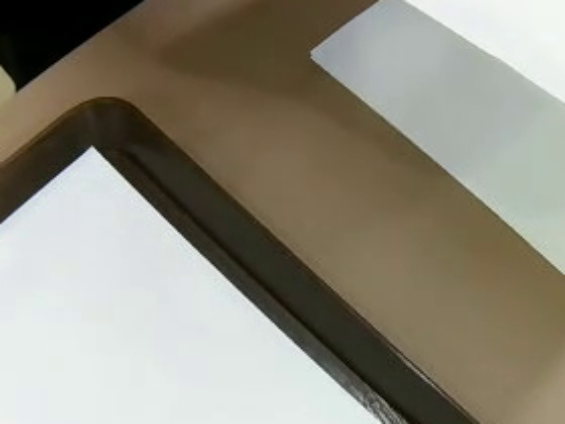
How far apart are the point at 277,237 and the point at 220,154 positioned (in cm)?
6.5

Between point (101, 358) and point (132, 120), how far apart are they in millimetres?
139

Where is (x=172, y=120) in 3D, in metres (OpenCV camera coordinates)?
(-0.070, -0.058, 0.457)

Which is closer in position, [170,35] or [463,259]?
[463,259]

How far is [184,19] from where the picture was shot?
0.493 metres

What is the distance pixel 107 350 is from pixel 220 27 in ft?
0.763

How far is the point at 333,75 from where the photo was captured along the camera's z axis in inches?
19.01

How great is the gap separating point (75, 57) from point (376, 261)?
23.9cm

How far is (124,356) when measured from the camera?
1.268 feet

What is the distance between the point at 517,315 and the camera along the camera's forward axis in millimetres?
421

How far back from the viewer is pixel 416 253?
433mm

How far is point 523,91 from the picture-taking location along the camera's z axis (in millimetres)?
495

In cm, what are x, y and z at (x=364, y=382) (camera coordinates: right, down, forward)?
(4.4, 9.3, 39.0)

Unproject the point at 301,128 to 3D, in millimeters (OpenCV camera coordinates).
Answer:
(12, -53, 463)

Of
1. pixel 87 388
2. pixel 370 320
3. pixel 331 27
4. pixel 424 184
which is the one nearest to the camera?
pixel 87 388

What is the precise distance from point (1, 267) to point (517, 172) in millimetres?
329

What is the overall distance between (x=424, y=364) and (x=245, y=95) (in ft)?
0.669

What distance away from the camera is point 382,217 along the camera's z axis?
1.448ft

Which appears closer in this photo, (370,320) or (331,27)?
(370,320)

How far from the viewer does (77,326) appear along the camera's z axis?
15.41 inches

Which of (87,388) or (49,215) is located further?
(49,215)

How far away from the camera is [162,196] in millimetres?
426

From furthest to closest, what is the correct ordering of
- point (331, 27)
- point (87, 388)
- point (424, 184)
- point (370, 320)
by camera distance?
point (331, 27) > point (424, 184) > point (370, 320) > point (87, 388)
